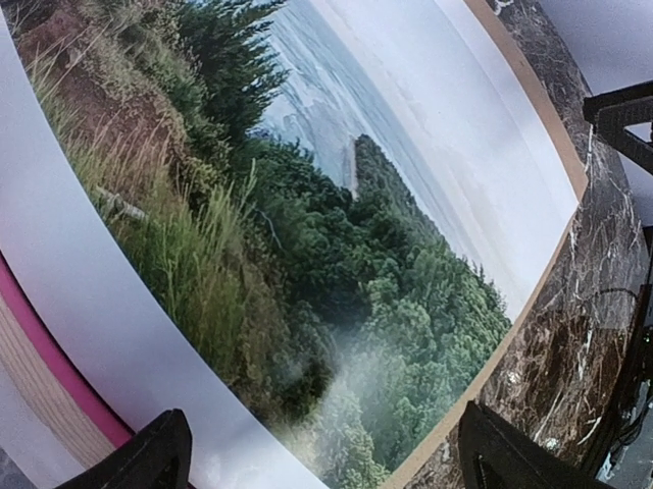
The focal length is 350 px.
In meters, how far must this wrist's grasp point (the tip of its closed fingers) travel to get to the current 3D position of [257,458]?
0.039

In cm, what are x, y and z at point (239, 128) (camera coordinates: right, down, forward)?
(-2.9, -4.3, 12.1)

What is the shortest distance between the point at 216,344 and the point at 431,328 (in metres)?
0.093

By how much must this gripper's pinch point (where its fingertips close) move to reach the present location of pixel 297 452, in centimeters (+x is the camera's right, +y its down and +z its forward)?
(-1.0, 2.5, 2.5)

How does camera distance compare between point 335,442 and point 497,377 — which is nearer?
point 335,442

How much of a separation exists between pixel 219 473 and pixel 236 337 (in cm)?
5.2

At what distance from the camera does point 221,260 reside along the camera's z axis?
114 millimetres

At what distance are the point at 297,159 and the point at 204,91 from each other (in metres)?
0.044

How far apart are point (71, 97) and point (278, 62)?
0.082 meters

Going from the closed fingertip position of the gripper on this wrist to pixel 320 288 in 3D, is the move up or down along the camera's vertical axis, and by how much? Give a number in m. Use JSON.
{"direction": "up", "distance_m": 0.038}

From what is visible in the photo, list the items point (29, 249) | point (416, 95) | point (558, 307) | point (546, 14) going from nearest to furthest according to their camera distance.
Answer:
point (29, 249), point (416, 95), point (558, 307), point (546, 14)

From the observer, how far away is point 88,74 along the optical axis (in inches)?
3.86

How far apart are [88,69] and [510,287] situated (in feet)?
0.735

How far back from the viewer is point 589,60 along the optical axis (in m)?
0.294

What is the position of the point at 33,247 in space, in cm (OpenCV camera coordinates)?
(-9.2, 0.0, 8.7)

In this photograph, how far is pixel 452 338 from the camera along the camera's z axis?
15.3 centimetres

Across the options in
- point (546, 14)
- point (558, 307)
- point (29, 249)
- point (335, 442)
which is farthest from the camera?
point (546, 14)

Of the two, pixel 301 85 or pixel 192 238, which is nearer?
pixel 192 238

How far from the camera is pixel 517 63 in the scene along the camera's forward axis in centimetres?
21.5

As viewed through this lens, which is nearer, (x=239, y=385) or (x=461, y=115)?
(x=239, y=385)

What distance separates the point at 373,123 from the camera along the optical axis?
0.480 ft

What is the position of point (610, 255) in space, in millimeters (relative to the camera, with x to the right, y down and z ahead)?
(287, 9, 260)

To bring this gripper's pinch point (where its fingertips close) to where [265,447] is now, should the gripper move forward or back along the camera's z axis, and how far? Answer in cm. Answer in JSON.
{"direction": "forward", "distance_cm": 2.0}

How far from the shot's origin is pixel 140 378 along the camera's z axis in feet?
0.323

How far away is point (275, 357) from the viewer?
0.118m

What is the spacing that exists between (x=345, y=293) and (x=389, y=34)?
0.444 ft

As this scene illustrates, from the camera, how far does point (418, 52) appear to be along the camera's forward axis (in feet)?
0.546
